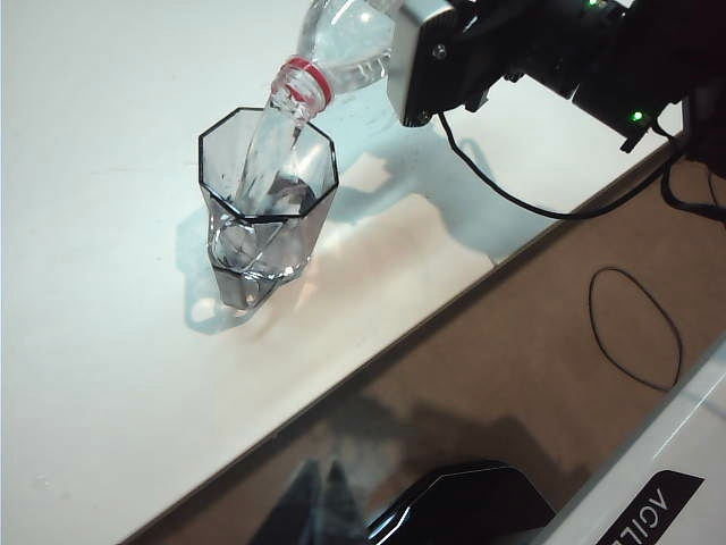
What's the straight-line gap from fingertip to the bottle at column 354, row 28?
26.8 centimetres
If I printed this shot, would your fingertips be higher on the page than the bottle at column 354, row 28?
no
